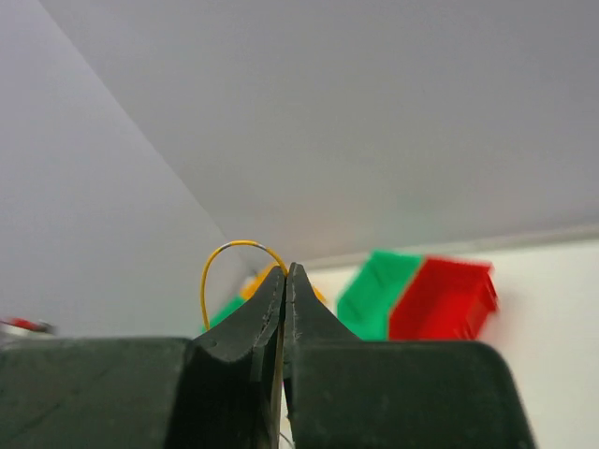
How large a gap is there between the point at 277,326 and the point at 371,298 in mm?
661

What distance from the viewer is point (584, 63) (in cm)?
49.3

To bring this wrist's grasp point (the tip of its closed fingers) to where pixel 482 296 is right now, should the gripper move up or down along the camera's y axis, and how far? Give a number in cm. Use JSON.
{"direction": "down", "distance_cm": 8.3}

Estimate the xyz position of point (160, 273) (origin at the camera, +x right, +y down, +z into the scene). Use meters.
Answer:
(-0.339, 0.112, 0.888)

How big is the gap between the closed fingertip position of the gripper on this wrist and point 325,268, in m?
0.78

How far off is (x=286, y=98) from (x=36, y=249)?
0.56m

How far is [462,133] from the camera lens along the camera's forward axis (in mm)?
622

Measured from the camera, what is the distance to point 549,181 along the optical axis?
2.008 ft

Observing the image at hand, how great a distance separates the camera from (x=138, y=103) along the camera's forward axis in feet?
2.96

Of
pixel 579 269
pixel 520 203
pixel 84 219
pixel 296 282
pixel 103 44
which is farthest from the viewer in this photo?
pixel 103 44

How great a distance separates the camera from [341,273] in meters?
0.88

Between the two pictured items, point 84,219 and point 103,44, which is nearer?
point 84,219

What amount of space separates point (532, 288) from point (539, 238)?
128mm

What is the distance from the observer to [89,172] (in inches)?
31.22

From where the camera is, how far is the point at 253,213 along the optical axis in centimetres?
99.3

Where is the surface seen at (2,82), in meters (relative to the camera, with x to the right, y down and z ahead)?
(-0.566, -0.273, 0.693)

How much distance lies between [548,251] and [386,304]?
0.30m

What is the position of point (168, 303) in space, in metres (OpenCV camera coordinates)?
(-0.320, 0.185, 0.891)

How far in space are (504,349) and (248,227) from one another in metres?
0.70

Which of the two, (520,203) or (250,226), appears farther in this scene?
(250,226)

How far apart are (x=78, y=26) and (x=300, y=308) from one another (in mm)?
1000

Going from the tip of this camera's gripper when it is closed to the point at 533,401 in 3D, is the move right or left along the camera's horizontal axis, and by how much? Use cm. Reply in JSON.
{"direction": "right", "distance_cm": 30.1}

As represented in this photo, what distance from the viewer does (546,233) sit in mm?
669

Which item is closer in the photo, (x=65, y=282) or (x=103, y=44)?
(x=65, y=282)

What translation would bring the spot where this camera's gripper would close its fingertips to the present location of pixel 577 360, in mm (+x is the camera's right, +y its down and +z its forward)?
(365, 155, 328)

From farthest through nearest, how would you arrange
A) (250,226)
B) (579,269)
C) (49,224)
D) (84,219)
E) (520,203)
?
(250,226)
(84,219)
(49,224)
(520,203)
(579,269)

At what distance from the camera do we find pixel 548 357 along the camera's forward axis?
497 mm
